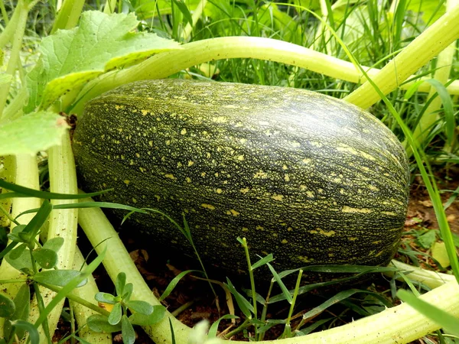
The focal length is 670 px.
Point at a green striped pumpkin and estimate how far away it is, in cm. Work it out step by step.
Position in the image: (248, 171)
Edges: (76, 134), (406, 203)
Size in the image = sqrt((406 - 76)^2 + (203 - 134)^2) = 337 px
Actual size: about 28.8 cm
Depth = focal length * actual size / size in the image = 670 * 28.8 / 337 = 57.3 cm
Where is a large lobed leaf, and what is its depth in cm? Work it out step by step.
Position in the image: (89, 55)
Edges: (27, 82), (153, 34)
Size in the image = sqrt((153 - 27)^2 + (82 - 34)^2) = 135 px
Actual size: about 10.1 cm
Depth = focal length * actual size / size in the image = 670 * 10.1 / 135 = 50.1 cm
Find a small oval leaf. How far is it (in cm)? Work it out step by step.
Position in the image: (56, 277)
Edges: (34, 278), (80, 274)
Size in the image = sqrt((80 - 34)^2 + (278 - 274)^2) = 46 px
Actual size: about 3.3 cm
Depth = focal length * actual size / size in the image = 670 * 3.3 / 46 = 48.1 cm
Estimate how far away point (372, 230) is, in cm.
55.7
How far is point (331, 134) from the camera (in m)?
0.565
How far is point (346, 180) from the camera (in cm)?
55.0
